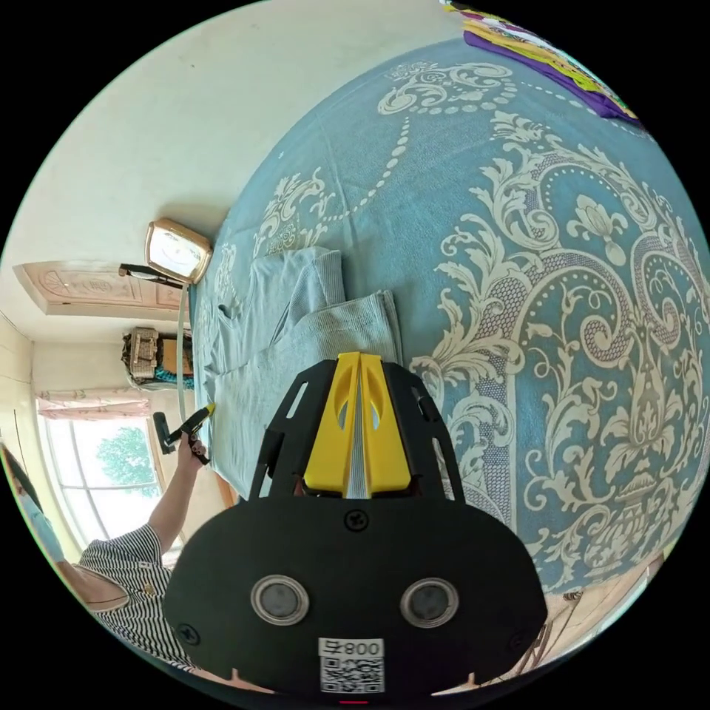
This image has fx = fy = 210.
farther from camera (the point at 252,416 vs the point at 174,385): point at 174,385
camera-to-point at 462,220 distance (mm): 143
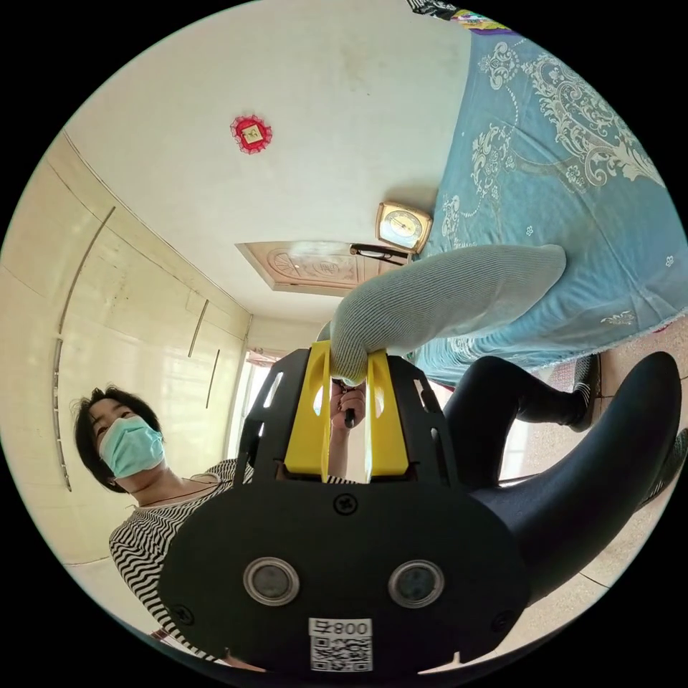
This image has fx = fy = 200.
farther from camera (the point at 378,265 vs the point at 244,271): point at 244,271
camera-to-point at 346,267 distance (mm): 2210
